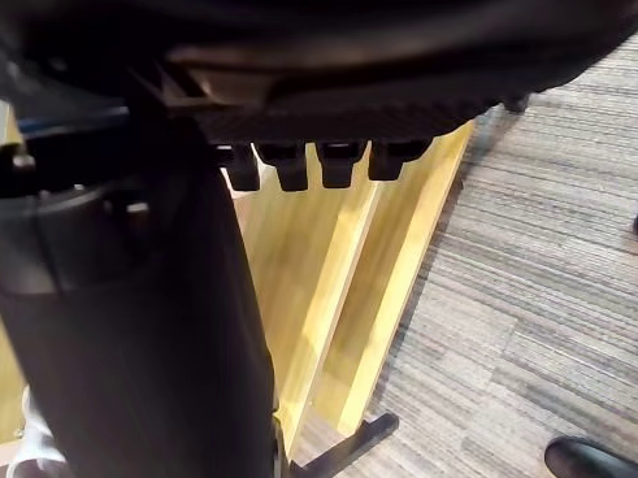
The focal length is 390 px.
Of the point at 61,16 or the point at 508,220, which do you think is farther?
the point at 508,220

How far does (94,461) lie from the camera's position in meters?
0.051

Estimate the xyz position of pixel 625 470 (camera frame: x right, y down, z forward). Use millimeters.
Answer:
(356, 270, 462)

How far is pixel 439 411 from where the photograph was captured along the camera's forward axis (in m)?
0.595

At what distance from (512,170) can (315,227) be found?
0.323m

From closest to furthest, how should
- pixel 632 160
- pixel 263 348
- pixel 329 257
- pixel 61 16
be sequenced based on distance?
pixel 61 16
pixel 263 348
pixel 329 257
pixel 632 160

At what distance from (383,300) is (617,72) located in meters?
0.400

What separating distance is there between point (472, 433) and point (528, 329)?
0.172 m

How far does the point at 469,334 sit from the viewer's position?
578 millimetres

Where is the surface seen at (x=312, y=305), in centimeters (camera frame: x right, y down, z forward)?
(-0.6, 6.9, 40.2)

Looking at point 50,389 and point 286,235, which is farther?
point 286,235

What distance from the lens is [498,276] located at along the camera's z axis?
56.1 centimetres

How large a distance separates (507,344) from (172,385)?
0.587m

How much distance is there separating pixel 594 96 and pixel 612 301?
0.254m

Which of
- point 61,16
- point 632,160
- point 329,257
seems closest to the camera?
point 61,16

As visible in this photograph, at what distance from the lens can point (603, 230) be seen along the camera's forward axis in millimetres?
499

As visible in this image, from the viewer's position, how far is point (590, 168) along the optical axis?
0.508 meters

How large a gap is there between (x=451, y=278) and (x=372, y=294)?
12.9cm

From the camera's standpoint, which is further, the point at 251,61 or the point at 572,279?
the point at 572,279

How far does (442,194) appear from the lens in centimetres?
52.4

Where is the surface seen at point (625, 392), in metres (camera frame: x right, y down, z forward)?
(0.364, 0.183, 0.479)

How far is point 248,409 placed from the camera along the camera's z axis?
0.197 ft

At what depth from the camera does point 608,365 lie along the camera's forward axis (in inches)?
19.29
